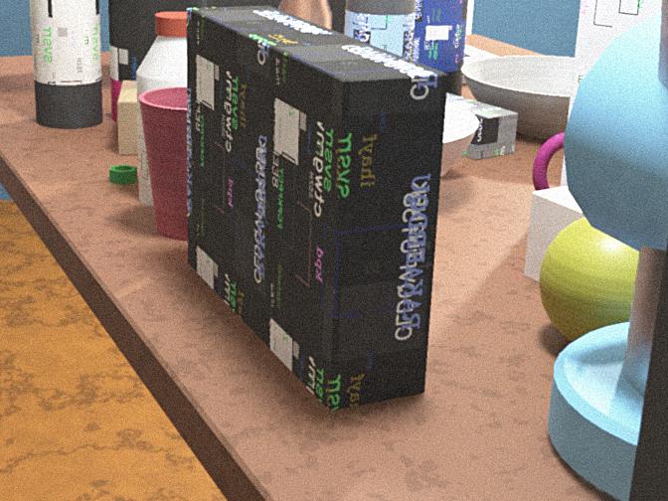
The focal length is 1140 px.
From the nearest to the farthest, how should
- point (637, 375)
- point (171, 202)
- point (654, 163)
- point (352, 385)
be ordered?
point (654, 163) < point (637, 375) < point (352, 385) < point (171, 202)

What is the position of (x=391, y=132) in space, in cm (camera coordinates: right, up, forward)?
(2.5, 5.2, 50.5)

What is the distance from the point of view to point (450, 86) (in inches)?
44.57

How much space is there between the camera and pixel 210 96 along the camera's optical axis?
641 millimetres

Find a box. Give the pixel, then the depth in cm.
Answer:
[316,196], 52.5 cm

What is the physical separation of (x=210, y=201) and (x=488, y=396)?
0.671 feet

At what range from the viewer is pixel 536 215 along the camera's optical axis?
2.298ft

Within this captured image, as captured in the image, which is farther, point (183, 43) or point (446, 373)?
point (183, 43)

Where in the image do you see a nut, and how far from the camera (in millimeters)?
(122, 174), 863 millimeters

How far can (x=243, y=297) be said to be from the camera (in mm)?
631

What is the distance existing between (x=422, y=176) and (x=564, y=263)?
0.375ft

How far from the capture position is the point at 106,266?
70.6cm

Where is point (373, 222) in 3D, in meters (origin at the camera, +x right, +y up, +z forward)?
(0.018, 0.013, 0.516)

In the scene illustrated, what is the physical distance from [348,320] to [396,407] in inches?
2.07

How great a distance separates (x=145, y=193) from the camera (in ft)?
2.698

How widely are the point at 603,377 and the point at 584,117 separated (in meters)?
0.115

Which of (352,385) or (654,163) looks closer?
(654,163)

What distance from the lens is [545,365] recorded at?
0.599 meters

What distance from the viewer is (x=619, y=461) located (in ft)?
1.536
